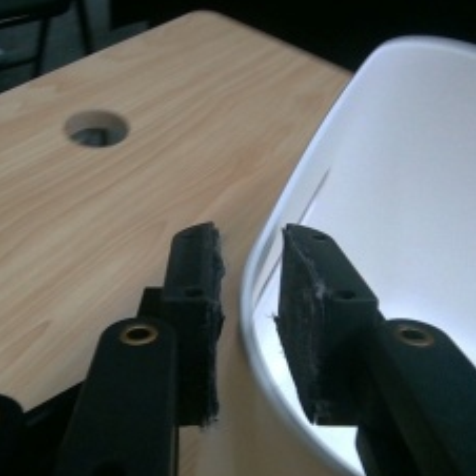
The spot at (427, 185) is 74 millimetres above the work surface.
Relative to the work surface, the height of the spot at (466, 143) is 99 millimetres.
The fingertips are 129 millimetres off the work surface.
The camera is 218 millimetres above the work surface.
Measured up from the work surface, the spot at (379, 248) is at 38 millimetres.
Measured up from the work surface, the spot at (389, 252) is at 36 millimetres.
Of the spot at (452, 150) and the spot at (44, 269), the spot at (452, 150) is higher.
